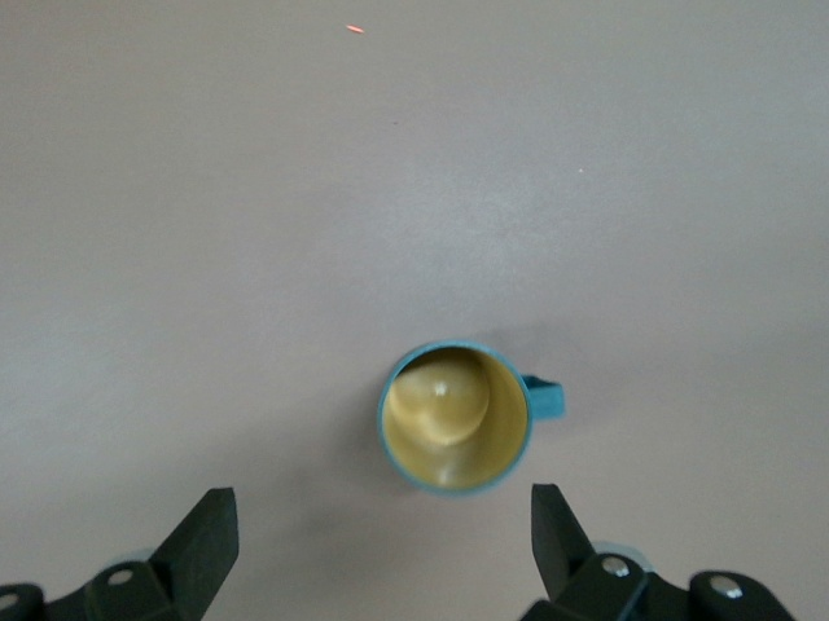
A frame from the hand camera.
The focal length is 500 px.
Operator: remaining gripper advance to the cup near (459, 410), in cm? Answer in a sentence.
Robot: Looking down the gripper's axis, the fingertips are behind the cup near (459, 410) by 18.9cm.
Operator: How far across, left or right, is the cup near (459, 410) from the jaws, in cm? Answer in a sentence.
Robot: Compared with the fingertips, the cup near (459, 410) sits off to the side by 4.2cm right.
